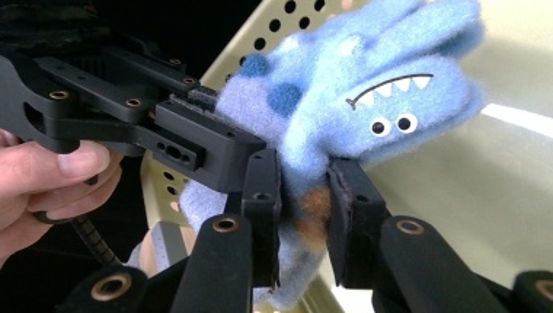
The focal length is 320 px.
Find the distance between the spot at (354, 166) and the camera.
9.1 centimetres.
Find the distance between the spot at (434, 168) and the camera.
17.7 centimetres.
Find the distance between the spot at (21, 101) and the camera.
10.3 centimetres.
Find the distance between the spot at (208, 163) and the camera.
11.0 centimetres.
